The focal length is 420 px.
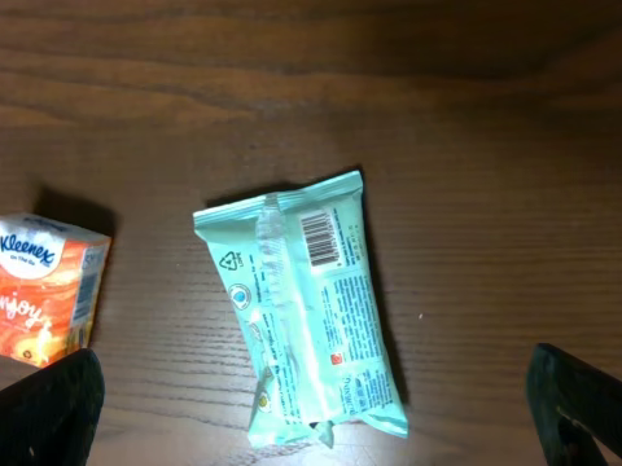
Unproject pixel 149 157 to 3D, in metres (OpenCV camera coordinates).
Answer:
(-0.086, -0.040, 0.222)

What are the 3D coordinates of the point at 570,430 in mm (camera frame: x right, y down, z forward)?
(52, 40, 84)

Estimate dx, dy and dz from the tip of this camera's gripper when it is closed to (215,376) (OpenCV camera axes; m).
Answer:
(-0.052, 0.046, 0.140)

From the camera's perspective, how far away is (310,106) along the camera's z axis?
20.9 centimetres

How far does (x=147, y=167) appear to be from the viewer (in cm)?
22.3

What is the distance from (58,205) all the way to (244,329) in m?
0.126

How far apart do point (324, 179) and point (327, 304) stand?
0.206 ft

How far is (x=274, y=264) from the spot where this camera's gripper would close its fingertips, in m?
0.106

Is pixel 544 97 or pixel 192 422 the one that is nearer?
pixel 544 97

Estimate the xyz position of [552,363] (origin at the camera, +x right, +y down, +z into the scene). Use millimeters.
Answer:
(51, 27, 88)

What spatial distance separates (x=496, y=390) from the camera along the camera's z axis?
0.715 feet

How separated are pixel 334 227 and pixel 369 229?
0.90 inches

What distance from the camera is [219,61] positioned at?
211mm

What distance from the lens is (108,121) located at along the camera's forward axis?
0.222m

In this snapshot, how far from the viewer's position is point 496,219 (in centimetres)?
20.6

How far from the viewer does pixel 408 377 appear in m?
0.222

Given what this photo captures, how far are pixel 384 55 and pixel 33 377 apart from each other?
190 millimetres

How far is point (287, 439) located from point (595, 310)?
6.58 inches

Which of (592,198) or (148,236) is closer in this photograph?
(592,198)

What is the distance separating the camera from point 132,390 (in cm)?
24.2

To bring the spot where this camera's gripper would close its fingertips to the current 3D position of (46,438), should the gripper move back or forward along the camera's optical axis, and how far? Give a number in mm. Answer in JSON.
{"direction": "back", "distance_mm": 20}

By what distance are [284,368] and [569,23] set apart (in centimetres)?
20.7

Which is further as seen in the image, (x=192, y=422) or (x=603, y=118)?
(x=192, y=422)

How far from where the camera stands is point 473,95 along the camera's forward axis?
0.655 feet

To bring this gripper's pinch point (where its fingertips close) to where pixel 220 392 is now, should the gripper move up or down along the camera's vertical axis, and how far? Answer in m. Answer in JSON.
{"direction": "down", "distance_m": 0.056}
